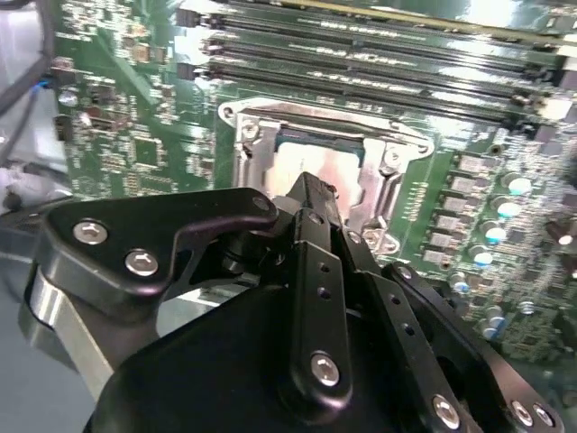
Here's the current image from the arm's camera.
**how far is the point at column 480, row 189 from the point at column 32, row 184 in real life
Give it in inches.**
10.9 in

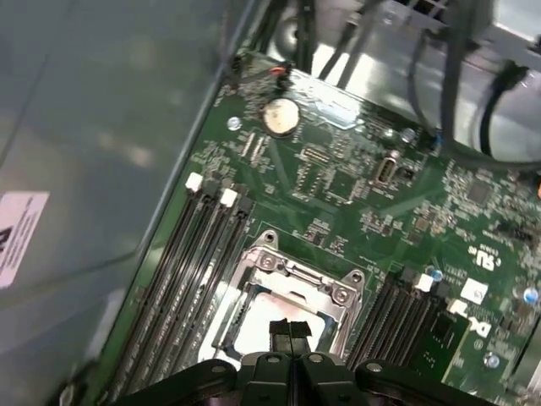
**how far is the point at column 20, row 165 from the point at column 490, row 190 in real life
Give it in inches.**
8.7 in

